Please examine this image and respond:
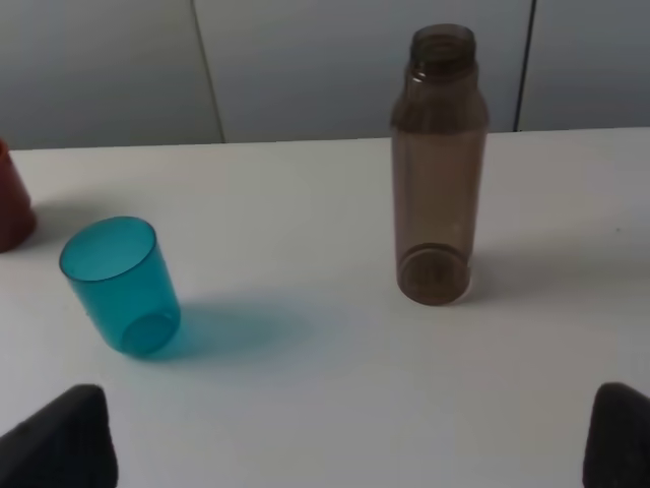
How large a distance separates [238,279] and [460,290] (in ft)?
0.640

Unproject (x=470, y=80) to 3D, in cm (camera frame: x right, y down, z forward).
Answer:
(9.1, -10.4, 39.4)

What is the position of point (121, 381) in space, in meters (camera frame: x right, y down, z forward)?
(-0.161, 0.106, 0.487)

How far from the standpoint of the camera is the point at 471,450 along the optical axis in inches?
16.72

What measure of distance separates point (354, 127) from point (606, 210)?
1.249 ft

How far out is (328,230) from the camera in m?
0.593

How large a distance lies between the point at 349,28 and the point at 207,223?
1.066ft

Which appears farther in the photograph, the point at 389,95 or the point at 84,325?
the point at 389,95

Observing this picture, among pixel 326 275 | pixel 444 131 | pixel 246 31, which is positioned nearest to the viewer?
pixel 444 131

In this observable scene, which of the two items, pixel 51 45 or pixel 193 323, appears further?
pixel 51 45

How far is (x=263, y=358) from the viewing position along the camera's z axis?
49.3cm

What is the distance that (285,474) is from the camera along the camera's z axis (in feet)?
1.389

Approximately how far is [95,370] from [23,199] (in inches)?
8.53

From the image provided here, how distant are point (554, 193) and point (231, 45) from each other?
0.441m

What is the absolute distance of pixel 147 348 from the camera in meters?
0.499

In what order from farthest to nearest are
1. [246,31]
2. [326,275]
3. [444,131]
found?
[246,31]
[326,275]
[444,131]

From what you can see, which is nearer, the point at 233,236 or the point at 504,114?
the point at 233,236

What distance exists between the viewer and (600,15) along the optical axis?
28.24 inches

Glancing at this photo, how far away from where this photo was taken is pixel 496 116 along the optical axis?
32.65 inches

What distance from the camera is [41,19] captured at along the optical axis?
2.589 feet

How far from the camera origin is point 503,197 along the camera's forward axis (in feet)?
2.000

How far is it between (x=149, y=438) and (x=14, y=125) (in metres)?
0.640

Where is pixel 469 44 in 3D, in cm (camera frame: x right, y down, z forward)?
(8.9, -12.5, 38.9)
